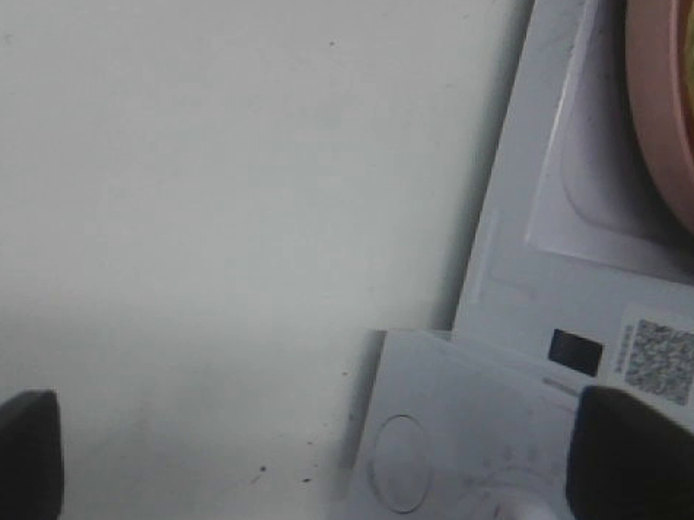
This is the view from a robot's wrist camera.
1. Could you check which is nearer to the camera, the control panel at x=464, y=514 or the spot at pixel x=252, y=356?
control panel at x=464, y=514
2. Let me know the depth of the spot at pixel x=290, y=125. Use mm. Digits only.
286
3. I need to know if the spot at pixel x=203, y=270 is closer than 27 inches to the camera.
Yes.
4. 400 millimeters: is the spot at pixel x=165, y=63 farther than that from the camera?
No.
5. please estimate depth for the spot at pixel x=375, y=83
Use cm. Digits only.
30.3
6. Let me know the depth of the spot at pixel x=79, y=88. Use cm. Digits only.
24.4
